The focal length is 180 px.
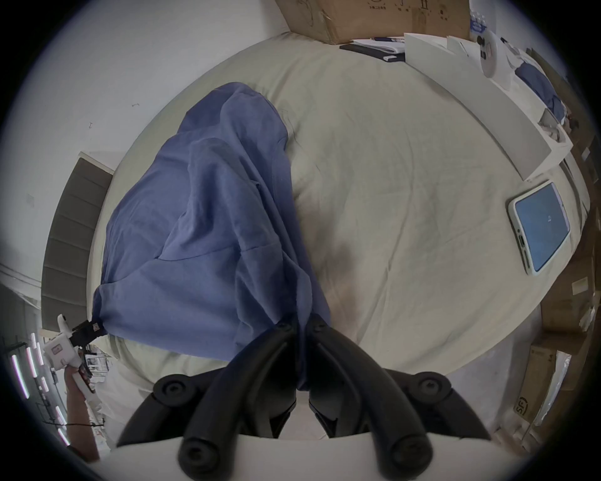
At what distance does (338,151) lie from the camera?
0.515 ft

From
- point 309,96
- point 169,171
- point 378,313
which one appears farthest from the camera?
point 169,171

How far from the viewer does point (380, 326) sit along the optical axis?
124 millimetres

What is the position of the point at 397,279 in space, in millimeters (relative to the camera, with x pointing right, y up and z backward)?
(75, -30, -123)

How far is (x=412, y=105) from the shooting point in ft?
0.478

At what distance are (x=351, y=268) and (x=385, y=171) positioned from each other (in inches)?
3.54

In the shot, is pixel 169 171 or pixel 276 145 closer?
pixel 276 145

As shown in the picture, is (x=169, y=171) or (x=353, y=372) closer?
(x=353, y=372)

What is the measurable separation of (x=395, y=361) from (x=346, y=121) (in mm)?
241

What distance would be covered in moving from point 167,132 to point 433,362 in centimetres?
70.6

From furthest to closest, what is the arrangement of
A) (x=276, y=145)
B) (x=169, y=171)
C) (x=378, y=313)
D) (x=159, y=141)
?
(x=159, y=141), (x=169, y=171), (x=276, y=145), (x=378, y=313)

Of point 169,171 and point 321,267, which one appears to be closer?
point 321,267

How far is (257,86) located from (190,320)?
39.6cm

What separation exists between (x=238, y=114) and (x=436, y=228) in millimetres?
257

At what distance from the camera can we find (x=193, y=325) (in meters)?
0.169

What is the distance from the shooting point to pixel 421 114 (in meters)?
0.140

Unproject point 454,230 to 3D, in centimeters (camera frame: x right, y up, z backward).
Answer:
(12.9, 0.9, -11.2)

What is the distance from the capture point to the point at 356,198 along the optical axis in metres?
0.141

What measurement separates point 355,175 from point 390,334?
5.42 inches

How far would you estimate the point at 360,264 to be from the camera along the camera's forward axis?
130 millimetres

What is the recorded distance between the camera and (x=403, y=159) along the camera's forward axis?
13.5 centimetres

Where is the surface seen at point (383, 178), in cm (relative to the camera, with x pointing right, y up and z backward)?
(7.2, 5.4, -13.8)

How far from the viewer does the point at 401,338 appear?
117mm
